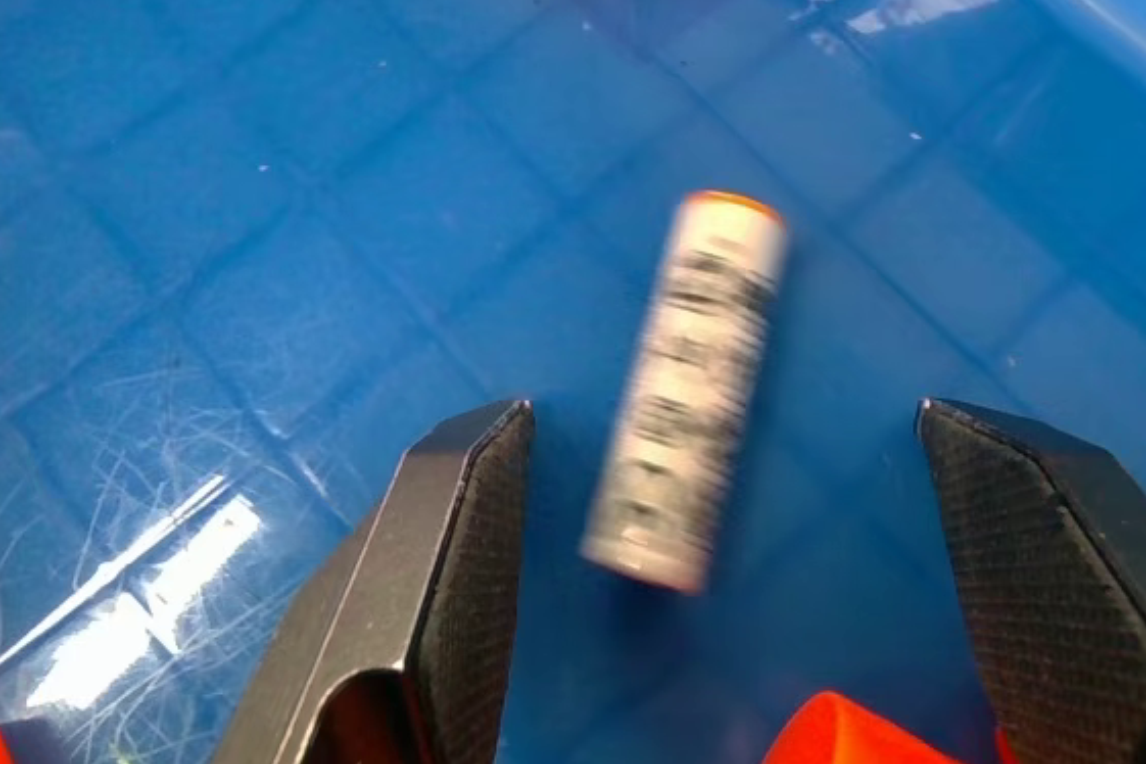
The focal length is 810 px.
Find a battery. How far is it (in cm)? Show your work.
Pixel: (677, 440)
Opposite edges: (640, 578), (735, 196)
Span in the image = sqrt((735 - 640)**2 + (578 - 196)**2) = 394 px
Real span ~ 5.1 cm
Depth = focal length * real span / span in the image = 810 * 5.1 / 394 = 10.5 cm
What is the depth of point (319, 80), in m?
0.128
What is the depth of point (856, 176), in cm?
11.8
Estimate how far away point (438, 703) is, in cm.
6.3
